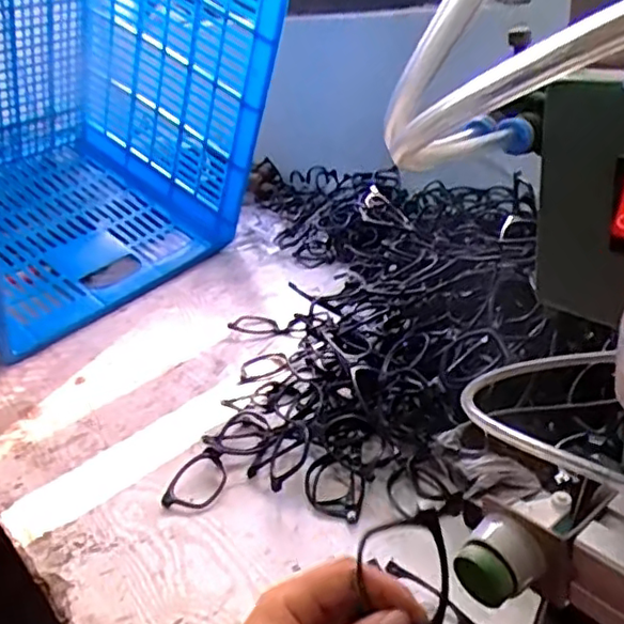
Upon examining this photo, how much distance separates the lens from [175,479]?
26.03 inches

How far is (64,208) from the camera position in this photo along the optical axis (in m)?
1.091

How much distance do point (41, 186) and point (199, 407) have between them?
1.761 feet

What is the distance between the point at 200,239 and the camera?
1119mm

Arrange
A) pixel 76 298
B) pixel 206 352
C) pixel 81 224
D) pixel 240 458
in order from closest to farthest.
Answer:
pixel 240 458 < pixel 206 352 < pixel 76 298 < pixel 81 224

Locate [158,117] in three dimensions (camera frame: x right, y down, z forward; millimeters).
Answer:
(-237, -301, 1027)

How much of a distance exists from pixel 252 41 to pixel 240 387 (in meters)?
0.449

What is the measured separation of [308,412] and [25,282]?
1.879 ft

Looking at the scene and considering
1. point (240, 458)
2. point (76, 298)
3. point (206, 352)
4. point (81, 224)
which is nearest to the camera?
point (240, 458)

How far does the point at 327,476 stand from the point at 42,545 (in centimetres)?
27.1

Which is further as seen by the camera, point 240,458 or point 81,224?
point 81,224

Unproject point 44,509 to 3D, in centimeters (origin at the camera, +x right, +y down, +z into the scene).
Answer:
(-26.4, 19.5, 65.7)

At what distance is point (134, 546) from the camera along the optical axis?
1.978 ft

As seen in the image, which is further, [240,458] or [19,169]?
[19,169]

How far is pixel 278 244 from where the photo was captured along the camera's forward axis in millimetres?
1093

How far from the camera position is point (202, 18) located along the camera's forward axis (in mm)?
883

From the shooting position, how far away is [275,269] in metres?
1.069

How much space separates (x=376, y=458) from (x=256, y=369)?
0.807 ft

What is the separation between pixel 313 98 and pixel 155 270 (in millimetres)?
418

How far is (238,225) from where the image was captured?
1.127m

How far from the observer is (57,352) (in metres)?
0.904

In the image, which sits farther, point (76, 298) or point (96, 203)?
point (96, 203)

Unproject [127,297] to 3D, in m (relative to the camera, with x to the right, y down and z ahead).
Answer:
(-0.285, -0.022, 1.028)
